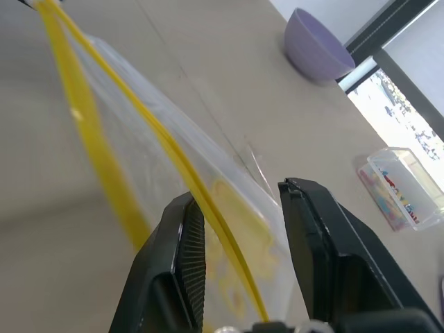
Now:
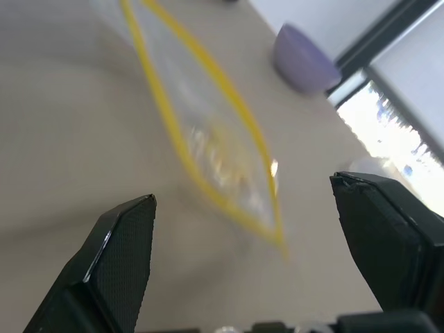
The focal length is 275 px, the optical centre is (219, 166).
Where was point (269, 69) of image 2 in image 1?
[280, 58]
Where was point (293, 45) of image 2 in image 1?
[305, 31]
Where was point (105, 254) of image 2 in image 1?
on the gripper
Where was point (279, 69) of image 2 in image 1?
[290, 57]
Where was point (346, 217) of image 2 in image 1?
on the gripper
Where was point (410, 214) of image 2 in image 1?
on the gripper
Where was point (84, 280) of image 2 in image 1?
on the gripper
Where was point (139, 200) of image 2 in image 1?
on the gripper
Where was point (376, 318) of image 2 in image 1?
on the gripper
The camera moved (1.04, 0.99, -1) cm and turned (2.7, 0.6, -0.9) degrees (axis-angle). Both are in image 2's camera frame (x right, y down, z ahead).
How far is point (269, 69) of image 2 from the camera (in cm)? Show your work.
In image 1: (280, 58)
Lens distortion: small
Corrected for the turn = (280, 58) rotated by (-2.7, -0.6, 0.9) degrees = (278, 74)
Disparity in x = 278 − 269 = 9 px, too small to triangulate
Depth ≈ 40.4 cm
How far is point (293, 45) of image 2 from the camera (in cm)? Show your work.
In image 1: (305, 31)
Lens distortion: small
Corrected for the turn = (305, 31) rotated by (-2.7, -0.6, 0.9) degrees = (302, 48)
Disparity in x = 302 − 293 = 9 px, too small to triangulate
Depth ≈ 40.4 cm
